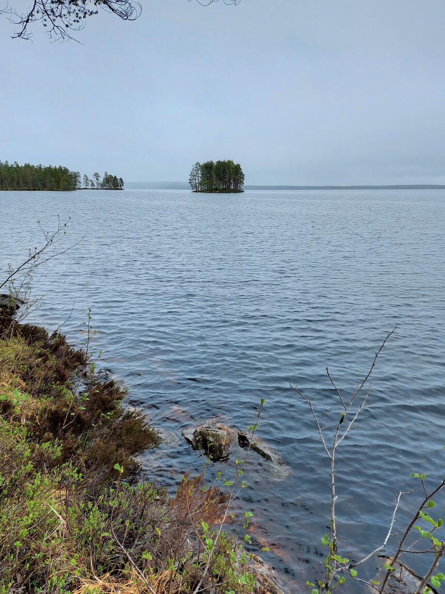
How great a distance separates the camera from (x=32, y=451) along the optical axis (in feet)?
16.8

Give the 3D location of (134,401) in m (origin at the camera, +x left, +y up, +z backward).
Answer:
(2.23, -2.65, -9.39)

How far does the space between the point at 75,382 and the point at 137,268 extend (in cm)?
1665

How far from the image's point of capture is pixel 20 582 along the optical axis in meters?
3.14

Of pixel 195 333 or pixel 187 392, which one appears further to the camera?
pixel 195 333

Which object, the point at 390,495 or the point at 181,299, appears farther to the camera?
the point at 181,299

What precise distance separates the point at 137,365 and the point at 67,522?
772 cm

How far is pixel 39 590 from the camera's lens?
308 centimetres

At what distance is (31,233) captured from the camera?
38814 millimetres

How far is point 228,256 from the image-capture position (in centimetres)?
3138

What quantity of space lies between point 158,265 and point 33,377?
1947 cm

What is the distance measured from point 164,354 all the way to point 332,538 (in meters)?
9.50

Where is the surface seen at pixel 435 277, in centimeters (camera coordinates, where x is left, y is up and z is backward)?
(-1325, 119, -2299)

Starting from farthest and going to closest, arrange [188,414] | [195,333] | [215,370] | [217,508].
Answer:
1. [195,333]
2. [215,370]
3. [188,414]
4. [217,508]

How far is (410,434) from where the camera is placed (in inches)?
331

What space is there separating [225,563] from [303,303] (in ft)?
48.7

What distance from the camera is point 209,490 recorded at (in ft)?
20.4

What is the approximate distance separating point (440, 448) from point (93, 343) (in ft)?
34.4

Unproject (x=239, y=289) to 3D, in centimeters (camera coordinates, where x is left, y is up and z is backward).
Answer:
(-96, 42, -2080)

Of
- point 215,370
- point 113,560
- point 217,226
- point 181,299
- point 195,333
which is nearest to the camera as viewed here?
point 113,560

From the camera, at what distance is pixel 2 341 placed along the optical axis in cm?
878

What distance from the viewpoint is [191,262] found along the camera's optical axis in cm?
2867

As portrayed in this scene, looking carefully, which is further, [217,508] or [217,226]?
[217,226]
